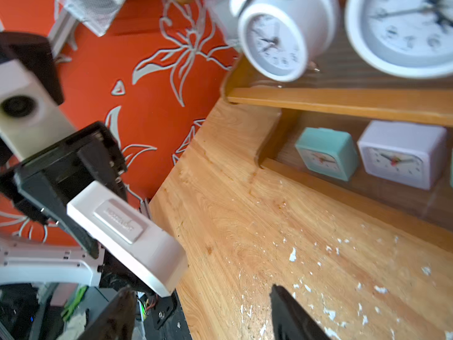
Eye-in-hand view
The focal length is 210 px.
Tell me the along-axis distance from the gripper's tips to the teal clock located at (324, 147).
[A] 0.19 meters
[B] 0.11 meters
[C] 0.06 meters

A

Where do I need to move, side to side and up and down, to be pointing at the teal clock located at (324, 147)?
[A] right: 0.15 meters / up: 0.00 meters
[B] left: 0.15 meters / up: 0.00 meters

A

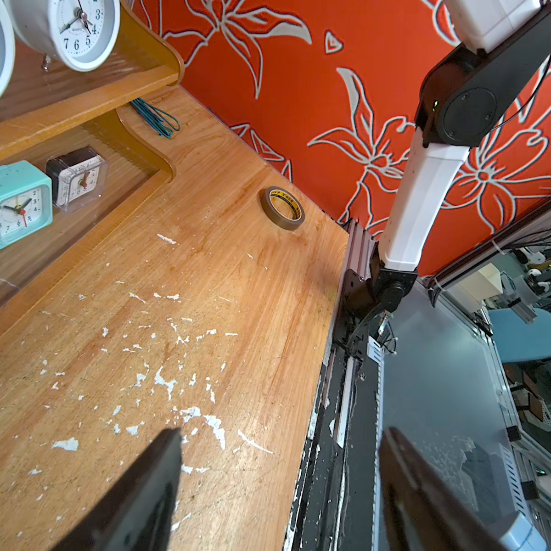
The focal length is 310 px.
Tell me the along-axis distance from the gripper's tips to the teal clock located at (6, 193).
[A] 0.90 meters
[B] 0.43 meters
[C] 0.20 meters
[D] 1.88 meters

C

Where do I need to move, side to side and up and down, to be pointing at the teal clock located at (6, 193)?
[A] right: 0.24 meters / up: 0.02 meters
[B] left: 0.24 meters / up: 0.02 meters

B

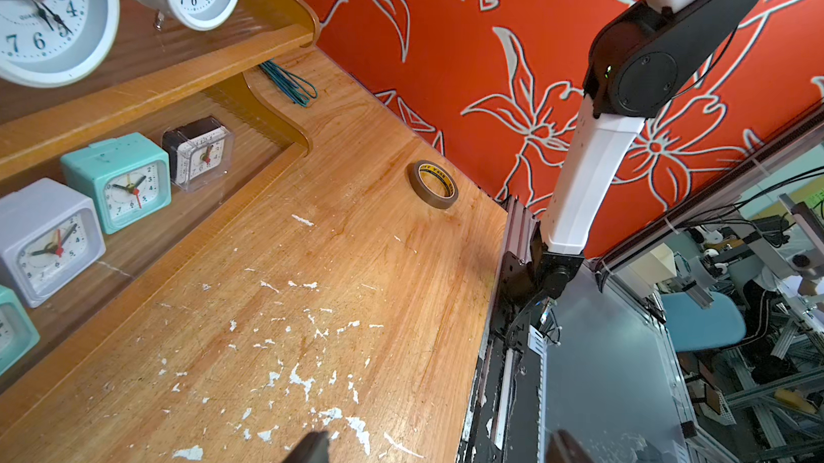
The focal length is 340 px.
Tell me the along-axis distance from the gripper's tips to the teal clock located at (118, 170).
[A] 0.09 meters
[B] 0.04 meters
[C] 0.20 meters

C

Where do I need to move, side to side and up and down, to be pointing at the teal clock located at (118, 170)?
[A] left: 0.24 meters / down: 0.02 meters
[B] left: 0.24 meters / up: 0.02 meters
[C] right: 0.24 meters / down: 0.02 meters
[D] right: 0.24 meters / up: 0.02 meters

B

